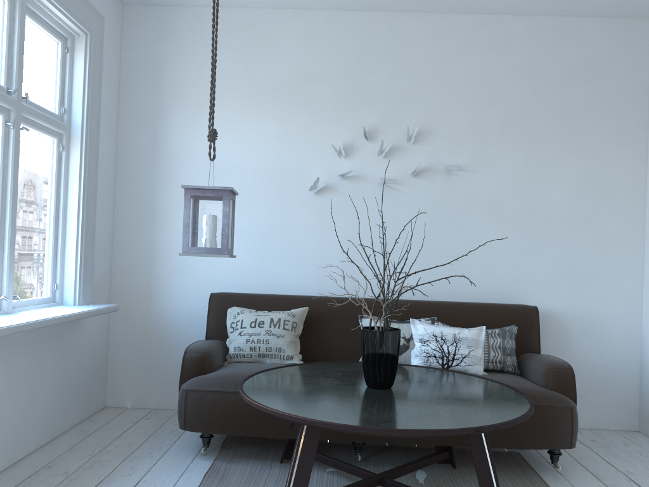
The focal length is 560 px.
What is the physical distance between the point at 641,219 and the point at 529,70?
1274mm

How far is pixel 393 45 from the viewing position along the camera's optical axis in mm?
3884

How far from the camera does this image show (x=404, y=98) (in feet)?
12.7

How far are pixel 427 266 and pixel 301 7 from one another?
1.99 metres

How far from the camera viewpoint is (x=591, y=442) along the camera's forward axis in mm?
3515

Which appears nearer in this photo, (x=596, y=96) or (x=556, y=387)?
(x=556, y=387)

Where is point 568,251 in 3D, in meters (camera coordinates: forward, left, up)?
(3.83, -1.67, 0.02)

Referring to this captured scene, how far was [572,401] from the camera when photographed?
298 cm

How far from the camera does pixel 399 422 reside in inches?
80.0

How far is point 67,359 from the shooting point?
3.33 meters

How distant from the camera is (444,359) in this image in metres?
3.25

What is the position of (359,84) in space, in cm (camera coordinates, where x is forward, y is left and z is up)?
(389, -24, 117)

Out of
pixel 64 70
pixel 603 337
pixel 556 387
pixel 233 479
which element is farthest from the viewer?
pixel 603 337

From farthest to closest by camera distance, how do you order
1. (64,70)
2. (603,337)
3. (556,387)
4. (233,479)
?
(603,337) → (64,70) → (556,387) → (233,479)

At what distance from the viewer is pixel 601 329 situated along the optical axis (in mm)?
3820

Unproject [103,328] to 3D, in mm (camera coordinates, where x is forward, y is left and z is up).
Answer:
(3829, 1505, -506)

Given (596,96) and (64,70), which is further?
(596,96)

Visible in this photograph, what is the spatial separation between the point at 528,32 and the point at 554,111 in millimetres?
579

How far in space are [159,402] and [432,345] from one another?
1.94 metres

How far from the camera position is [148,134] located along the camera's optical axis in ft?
12.9

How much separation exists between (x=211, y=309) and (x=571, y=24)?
3114mm

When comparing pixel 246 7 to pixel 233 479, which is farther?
pixel 246 7

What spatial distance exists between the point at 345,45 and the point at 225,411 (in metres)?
2.55
